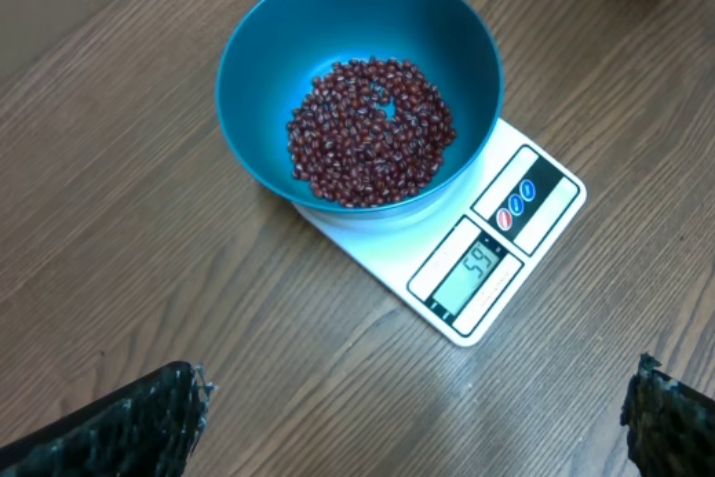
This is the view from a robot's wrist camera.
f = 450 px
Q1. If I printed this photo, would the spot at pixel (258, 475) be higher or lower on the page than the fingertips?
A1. lower

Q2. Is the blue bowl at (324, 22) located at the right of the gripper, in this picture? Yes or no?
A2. no

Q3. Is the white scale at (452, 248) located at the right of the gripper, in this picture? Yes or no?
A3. yes

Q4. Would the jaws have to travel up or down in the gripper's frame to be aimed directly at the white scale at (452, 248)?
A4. down

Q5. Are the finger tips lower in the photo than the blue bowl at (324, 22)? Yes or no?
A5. yes

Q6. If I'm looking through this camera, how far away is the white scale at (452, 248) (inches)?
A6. 12.3

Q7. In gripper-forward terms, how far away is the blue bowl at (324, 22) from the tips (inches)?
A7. 10.5

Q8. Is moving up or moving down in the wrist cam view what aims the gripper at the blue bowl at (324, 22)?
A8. up

